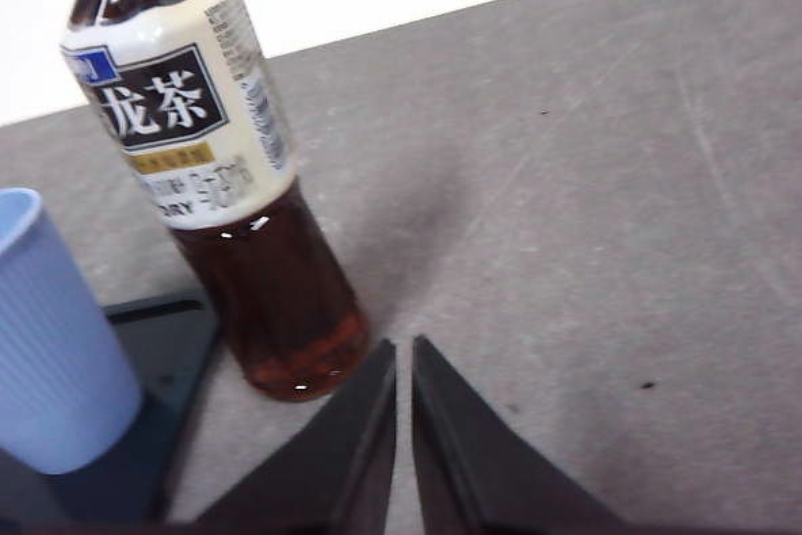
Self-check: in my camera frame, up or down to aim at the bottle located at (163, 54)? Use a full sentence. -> To point right at the bottle located at (163, 54), the image-frame shift for the gripper is up.
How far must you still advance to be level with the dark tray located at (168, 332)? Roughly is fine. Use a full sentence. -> Along the gripper's pointing direction, the dark tray located at (168, 332) lies ahead of the fingertips by 18 centimeters.
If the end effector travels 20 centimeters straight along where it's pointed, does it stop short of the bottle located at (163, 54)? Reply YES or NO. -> NO
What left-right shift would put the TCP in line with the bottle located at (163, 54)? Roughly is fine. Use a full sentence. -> The lateral shift required before the jaws line up with the bottle located at (163, 54) is 8 centimeters left.
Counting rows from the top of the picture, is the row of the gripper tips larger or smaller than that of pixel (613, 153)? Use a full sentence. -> The row number is larger for the gripper tips.
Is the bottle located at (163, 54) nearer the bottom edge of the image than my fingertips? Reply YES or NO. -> NO.
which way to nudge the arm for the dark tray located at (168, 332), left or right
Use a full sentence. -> To bring the tool in line with the dark tray located at (168, 332), nudge it left.
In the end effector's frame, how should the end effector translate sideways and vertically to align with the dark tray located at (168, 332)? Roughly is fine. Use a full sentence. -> The in-plane displacement from the gripper axis to the dark tray located at (168, 332) amounts to 13 centimeters left and 11 centimeters down.
